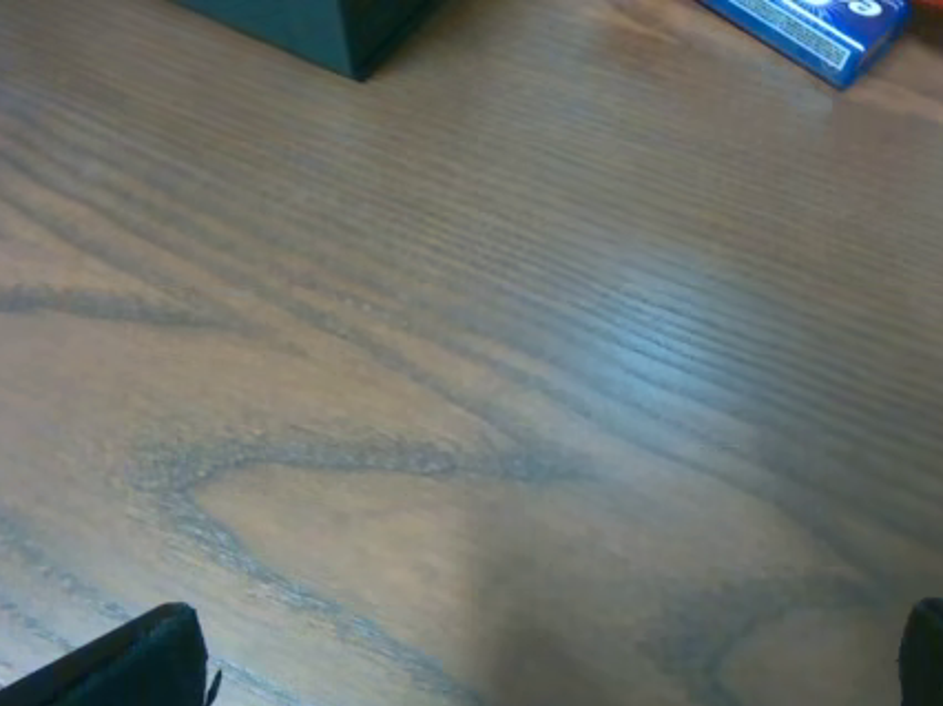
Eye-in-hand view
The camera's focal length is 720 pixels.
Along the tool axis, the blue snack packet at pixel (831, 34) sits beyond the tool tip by 0.216 meters.
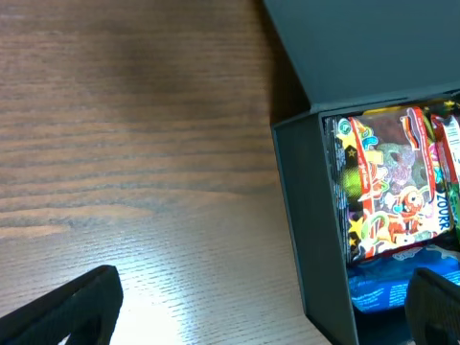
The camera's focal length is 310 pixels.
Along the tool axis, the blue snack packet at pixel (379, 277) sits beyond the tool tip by 0.110 meters.
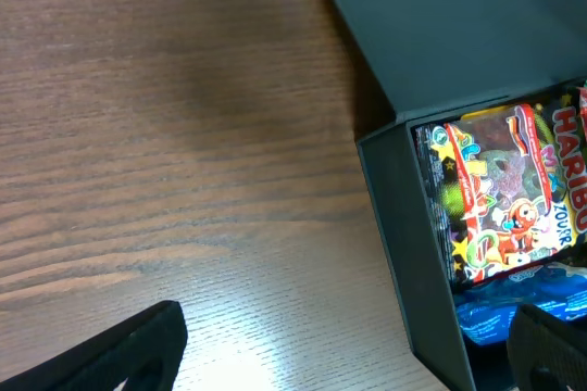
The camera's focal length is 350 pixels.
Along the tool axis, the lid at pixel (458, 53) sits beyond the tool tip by 0.173 meters.
